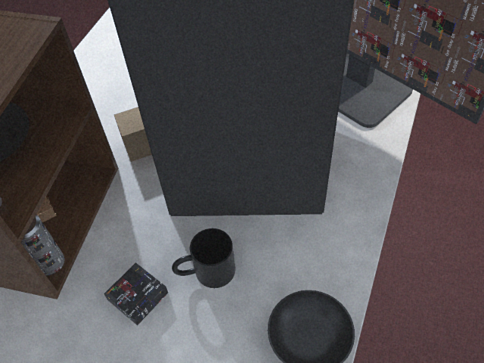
Who's closer to the camera, the bowl near [311, 329] or the box near [133, 134]?
The bowl.
hey which is further back, the point at [413, 211] or the monitor near [414, 57]
The point at [413, 211].
What's the camera's distance to the mug near [209, 253]?
37.7 inches.
what is distance of the point at [59, 242] to the camera
38.5 inches.
Work out how far the point at [388, 13] is from the camera's viewpoint.
39.2 inches.
which one closer to camera, the point at [264, 359] or the point at [345, 83]?
The point at [264, 359].
Report the depth value at the point at [156, 176].
42.2 inches.
